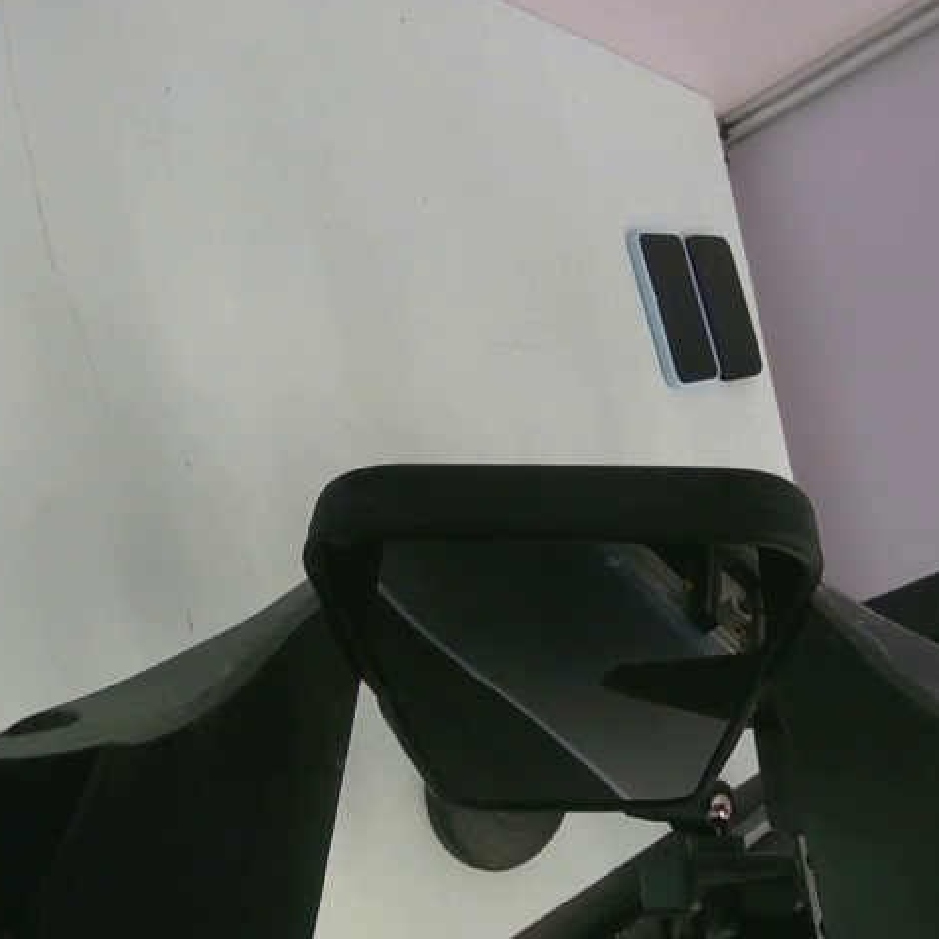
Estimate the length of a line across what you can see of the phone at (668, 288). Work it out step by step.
Physical size ≈ 14.4 cm
Opposite edges: (654, 233), (694, 382)
Apparent size = √((694 - 654)² + (382 - 233)²) = 154 px
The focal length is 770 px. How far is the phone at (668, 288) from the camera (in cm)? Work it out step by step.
Depth = focal length · physical size / apparent size = 770 · 14.4 / 154 = 72.0 cm
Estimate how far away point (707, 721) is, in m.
0.157
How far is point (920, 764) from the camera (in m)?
0.077
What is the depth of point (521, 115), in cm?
63.7
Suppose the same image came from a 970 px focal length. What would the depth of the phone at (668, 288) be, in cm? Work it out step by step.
Depth = focal length · physical size / apparent size = 970 · 14.4 / 154 = 90.7 cm
